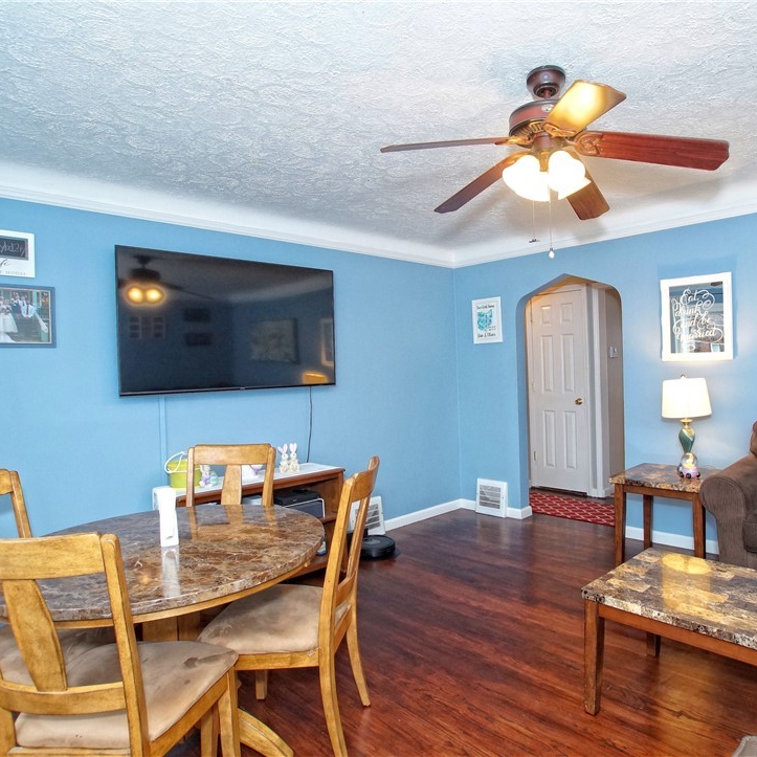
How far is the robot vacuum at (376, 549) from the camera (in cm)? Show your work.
Endpoints: (361, 548), (396, 548)
True span ~ 25.0 cm
Span in pixels = 396 - 361 = 35 px
Focal length ~ 510 px
Distance from the camera = focal length * true span / span in pixels = 510 * 25.0 / 35 = 364.3 cm
